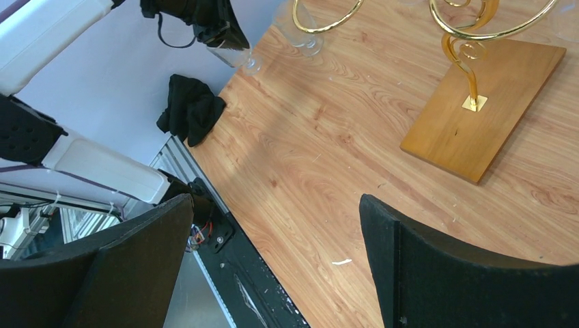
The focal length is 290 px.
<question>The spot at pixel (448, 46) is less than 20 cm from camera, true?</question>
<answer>Nope.</answer>
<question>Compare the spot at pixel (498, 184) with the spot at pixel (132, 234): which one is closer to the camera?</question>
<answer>spot at pixel (132, 234)</answer>
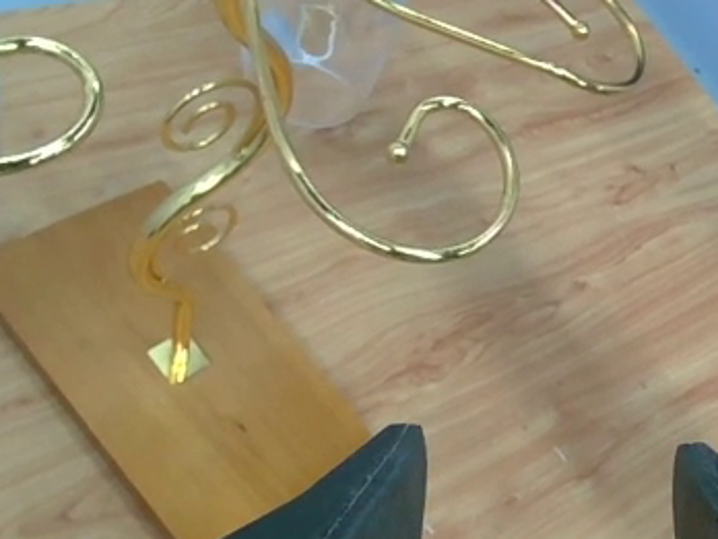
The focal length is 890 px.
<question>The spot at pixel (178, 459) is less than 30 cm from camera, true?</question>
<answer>Nope.</answer>
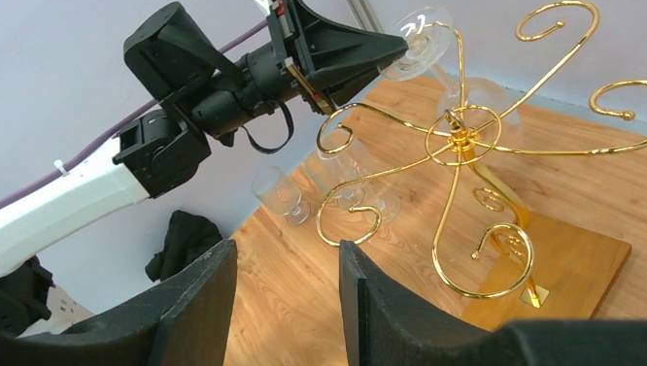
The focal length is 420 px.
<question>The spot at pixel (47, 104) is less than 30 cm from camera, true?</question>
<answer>Nope.</answer>
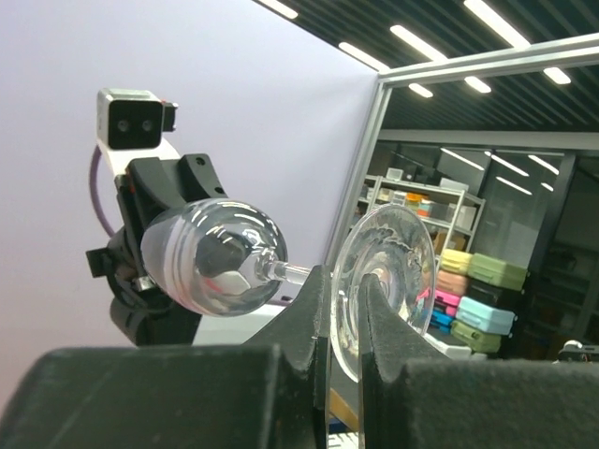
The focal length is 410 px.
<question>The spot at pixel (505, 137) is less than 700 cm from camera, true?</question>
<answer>Yep.</answer>
